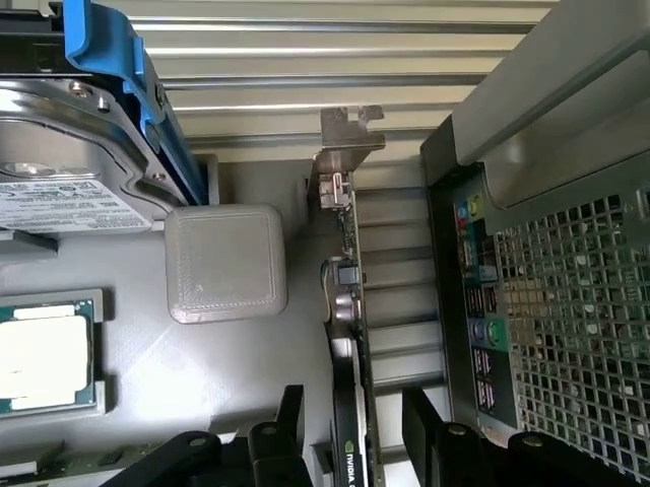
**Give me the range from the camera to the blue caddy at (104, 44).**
9cm

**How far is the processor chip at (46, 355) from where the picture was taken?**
20cm

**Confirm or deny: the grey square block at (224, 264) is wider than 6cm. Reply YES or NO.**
NO

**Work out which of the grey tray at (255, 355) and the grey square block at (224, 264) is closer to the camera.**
the grey square block

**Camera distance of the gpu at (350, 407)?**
15cm

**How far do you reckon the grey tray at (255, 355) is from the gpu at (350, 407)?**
9cm

